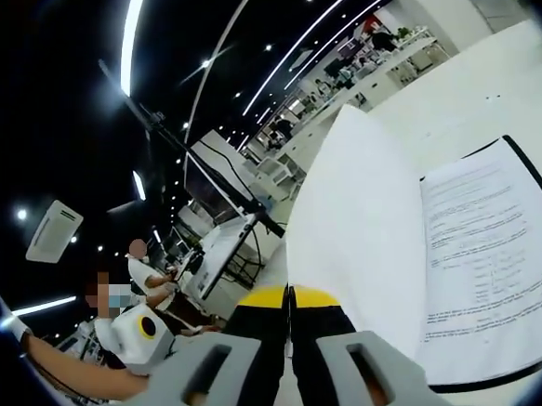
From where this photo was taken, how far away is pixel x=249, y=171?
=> 387.8cm
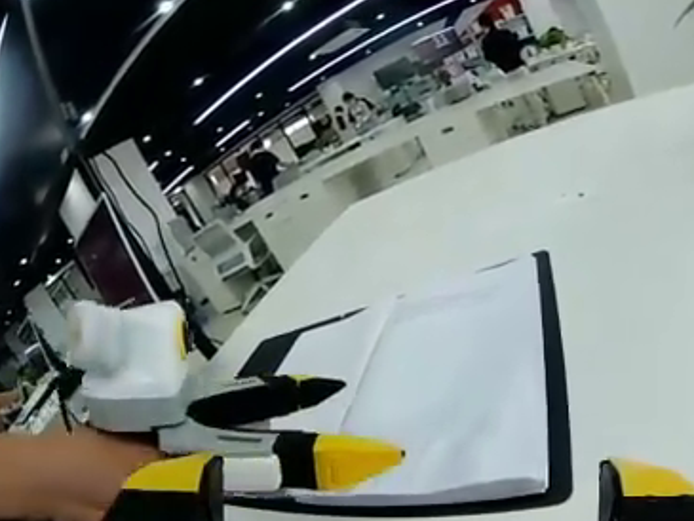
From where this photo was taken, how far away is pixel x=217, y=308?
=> 370.7cm
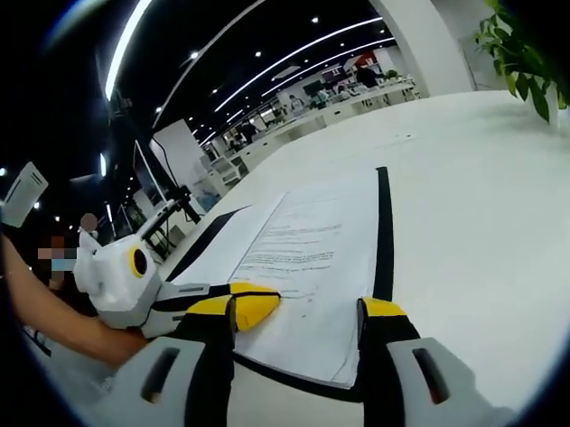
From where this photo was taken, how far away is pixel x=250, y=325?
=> 14.4cm
